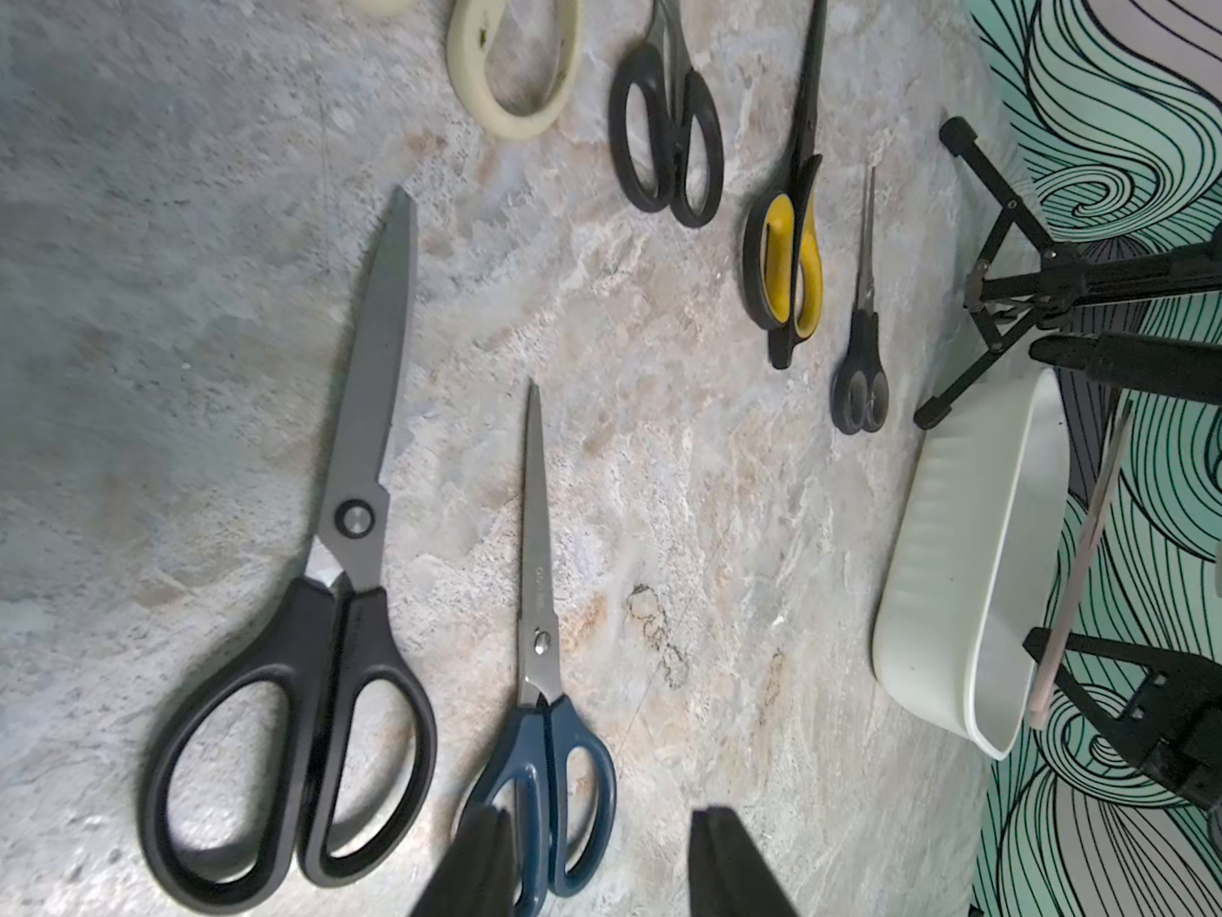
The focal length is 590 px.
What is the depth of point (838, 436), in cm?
34.2
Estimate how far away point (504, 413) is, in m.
0.187
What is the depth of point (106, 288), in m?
0.120
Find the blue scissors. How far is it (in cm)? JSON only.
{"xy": [546, 729], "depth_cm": 20.2}
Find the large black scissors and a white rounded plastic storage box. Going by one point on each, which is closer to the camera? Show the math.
Large black scissors: at (325, 650), depth ≈ 14.7 cm
White rounded plastic storage box: at (970, 576), depth ≈ 36.3 cm
Comparison: 14.7 < 36.3
Answer: large black scissors
